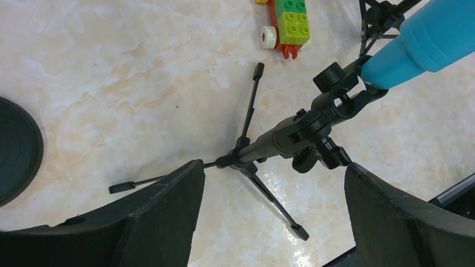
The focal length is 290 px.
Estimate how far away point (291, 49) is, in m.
0.358
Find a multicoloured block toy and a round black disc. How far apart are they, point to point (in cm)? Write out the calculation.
Multicoloured block toy: at (287, 9), depth ~ 33.8 cm
Round black disc: at (5, 145), depth ~ 24.5 cm
Offset across the image ~ 29.4 cm
Depth offset = 33.8 - 24.5 = 9.3 cm
Straight-line distance = sqrt(offset across the image**2 + depth offset**2) = sqrt(29.4**2 + 9.3**2) = 30.8 cm
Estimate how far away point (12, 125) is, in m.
0.251
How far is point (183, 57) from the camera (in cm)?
33.1
